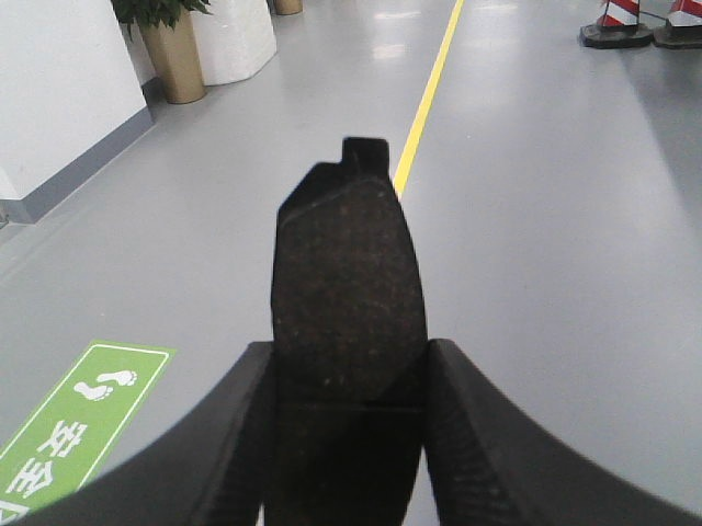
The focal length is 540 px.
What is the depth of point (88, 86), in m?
2.536
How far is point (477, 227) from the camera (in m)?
1.898
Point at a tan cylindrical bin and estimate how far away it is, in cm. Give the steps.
Pixel: (171, 48)
Opposite edges: (155, 67), (196, 52)
Apparent size = sqrt((196 - 155)^2 + (67 - 52)^2) = 44 px
Actual size ≈ 25.0 cm
Distance from the camera = focal length * actual size / apparent size = 540 * 25.0 / 44 = 306.8 cm
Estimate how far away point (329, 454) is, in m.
0.128
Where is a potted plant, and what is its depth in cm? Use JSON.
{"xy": [165, 22], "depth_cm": 290.7}
